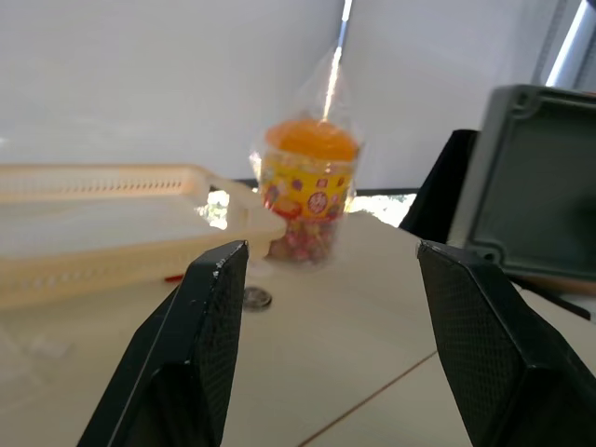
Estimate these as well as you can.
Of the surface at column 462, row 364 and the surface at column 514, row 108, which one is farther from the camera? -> The surface at column 514, row 108.
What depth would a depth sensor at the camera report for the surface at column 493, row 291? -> 0.068 meters.
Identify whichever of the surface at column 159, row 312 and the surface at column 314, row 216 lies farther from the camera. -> The surface at column 314, row 216.
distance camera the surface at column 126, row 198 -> 0.532 meters.
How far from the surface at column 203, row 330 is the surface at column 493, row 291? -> 0.053 meters.
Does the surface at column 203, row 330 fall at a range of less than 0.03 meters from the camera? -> Nope.
